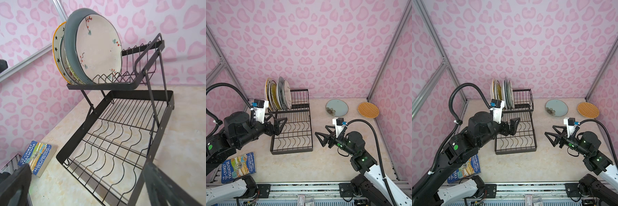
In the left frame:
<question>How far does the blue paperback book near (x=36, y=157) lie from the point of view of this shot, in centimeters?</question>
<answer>52.3 centimeters</answer>
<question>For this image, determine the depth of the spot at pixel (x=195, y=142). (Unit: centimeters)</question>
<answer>36.6 centimeters</answer>
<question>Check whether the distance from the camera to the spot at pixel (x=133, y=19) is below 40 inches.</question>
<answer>Yes</answer>
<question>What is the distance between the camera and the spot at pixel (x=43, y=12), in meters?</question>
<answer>0.665 meters</answer>
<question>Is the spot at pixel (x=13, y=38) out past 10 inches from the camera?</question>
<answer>Yes</answer>
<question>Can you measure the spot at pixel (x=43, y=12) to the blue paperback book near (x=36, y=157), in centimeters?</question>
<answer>78.6 centimeters</answer>
